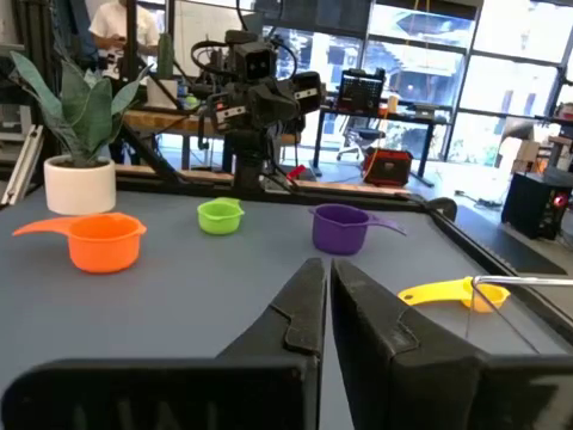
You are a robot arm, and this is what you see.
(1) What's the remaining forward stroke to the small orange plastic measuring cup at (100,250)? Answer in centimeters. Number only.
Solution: 28.0
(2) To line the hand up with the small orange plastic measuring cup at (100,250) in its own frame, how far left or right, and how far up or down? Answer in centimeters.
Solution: left: 22.2, down: 12.7
